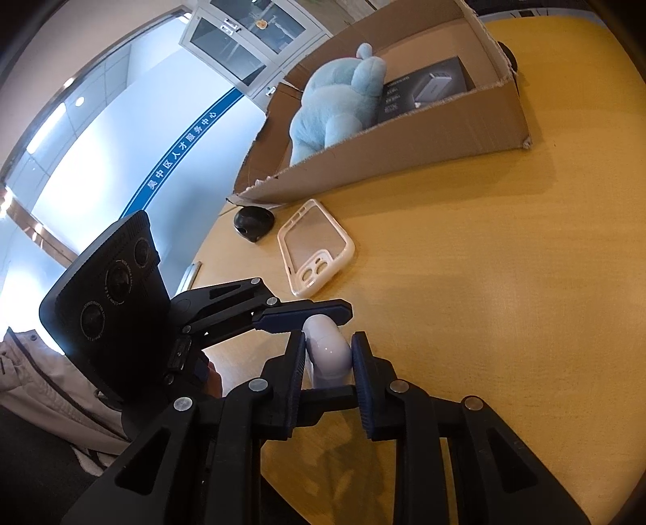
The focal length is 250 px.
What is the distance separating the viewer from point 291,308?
5.66 inches

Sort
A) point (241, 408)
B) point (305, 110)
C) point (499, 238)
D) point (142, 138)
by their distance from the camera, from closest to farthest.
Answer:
point (241, 408) → point (499, 238) → point (305, 110) → point (142, 138)

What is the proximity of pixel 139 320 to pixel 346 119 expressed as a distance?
253 millimetres

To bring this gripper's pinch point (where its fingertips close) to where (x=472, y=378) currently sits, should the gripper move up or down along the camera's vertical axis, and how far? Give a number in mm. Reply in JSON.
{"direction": "down", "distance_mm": 21}

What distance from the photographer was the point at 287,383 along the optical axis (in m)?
0.09

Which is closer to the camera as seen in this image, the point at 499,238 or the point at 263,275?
the point at 499,238

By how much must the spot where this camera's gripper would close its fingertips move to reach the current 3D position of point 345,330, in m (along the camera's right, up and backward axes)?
(0.016, -0.008, -0.059)

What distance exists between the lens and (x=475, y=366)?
0.364 ft

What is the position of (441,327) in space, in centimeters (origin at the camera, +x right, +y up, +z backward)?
(7.2, -3.3, -13.8)

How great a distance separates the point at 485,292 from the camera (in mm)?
126

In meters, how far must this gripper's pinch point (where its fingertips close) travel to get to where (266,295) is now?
0.05

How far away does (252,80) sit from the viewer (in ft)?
3.93

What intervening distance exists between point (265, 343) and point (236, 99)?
1746 mm

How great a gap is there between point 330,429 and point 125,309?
152 mm

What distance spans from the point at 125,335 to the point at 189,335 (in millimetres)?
41

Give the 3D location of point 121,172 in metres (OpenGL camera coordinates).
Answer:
(-1.154, 0.572, -0.980)

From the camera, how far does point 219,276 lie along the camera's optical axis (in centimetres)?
46.5

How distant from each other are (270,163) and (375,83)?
0.30 metres

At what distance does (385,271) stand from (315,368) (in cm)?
10.4

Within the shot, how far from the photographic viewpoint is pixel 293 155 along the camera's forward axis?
0.29 m

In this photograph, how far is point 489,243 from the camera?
138 millimetres

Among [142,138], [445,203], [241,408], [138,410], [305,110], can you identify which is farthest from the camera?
[142,138]

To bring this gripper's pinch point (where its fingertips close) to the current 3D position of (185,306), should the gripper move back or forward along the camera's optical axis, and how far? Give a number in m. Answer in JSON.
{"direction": "forward", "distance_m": 0.020}

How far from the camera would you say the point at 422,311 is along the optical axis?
0.15m

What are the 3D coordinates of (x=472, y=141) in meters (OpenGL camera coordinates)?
(0.122, 0.107, -0.157)

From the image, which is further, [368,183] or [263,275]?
[263,275]

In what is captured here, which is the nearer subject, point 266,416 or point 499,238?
point 266,416
